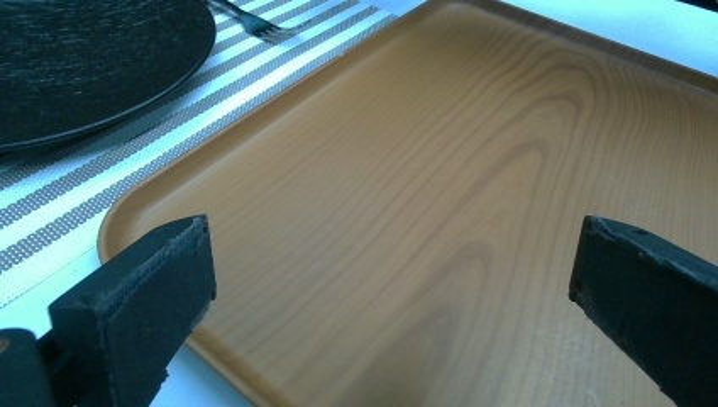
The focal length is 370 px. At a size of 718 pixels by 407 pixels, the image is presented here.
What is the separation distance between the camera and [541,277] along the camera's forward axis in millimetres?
171

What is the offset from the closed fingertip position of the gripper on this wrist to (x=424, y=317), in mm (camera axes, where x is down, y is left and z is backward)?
(40, -17, -39)

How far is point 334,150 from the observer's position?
0.21 m

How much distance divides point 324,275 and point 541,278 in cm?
10.1

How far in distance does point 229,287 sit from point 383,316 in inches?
2.57

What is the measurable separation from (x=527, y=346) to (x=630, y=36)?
14.08 inches

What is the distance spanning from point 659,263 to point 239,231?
0.15 meters

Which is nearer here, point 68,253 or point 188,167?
point 68,253

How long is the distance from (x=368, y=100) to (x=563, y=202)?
0.435 feet

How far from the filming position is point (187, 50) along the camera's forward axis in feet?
0.76

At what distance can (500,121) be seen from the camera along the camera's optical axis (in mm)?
245

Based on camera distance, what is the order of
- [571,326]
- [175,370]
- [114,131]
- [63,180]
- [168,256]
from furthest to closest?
[114,131] → [63,180] → [571,326] → [175,370] → [168,256]

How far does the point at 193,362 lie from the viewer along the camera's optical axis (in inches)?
5.30

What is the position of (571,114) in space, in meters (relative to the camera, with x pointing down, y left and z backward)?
(-0.063, -0.150, -0.258)

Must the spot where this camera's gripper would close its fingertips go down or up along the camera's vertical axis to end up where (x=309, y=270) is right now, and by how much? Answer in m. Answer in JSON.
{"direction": "down", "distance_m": 0.022}

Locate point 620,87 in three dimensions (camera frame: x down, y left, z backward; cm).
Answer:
(-9.2, -20.7, -28.9)

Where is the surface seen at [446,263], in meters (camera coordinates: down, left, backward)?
(0.028, -0.040, -0.171)

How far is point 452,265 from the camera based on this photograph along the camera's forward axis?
0.559ft

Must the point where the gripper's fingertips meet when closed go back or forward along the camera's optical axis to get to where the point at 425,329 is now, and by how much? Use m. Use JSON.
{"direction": "forward", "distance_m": 0.036}

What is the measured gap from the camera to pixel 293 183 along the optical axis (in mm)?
192

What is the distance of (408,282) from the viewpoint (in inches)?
6.41

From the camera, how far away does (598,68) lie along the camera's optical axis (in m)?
0.30

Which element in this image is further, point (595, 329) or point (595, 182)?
point (595, 182)

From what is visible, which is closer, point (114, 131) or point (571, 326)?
point (571, 326)

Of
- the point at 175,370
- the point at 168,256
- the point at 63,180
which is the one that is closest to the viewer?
the point at 168,256

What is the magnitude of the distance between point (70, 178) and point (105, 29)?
135 mm

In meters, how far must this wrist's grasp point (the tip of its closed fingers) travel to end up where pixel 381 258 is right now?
0.06
